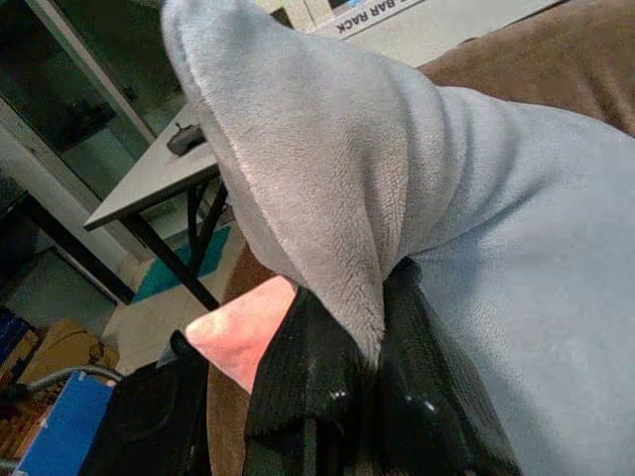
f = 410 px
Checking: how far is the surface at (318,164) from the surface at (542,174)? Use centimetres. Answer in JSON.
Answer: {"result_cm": 8.6}
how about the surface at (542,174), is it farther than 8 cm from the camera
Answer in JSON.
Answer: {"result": true}
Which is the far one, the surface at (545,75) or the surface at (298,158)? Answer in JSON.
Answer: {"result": "surface at (545,75)"}
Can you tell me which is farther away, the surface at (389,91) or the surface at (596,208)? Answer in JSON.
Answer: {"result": "surface at (596,208)"}
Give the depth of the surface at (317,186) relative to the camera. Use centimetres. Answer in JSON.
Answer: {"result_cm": 6.6}
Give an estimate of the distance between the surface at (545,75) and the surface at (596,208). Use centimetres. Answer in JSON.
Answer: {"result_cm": 42.4}
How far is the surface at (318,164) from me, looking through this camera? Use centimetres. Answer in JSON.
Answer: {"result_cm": 6.7}
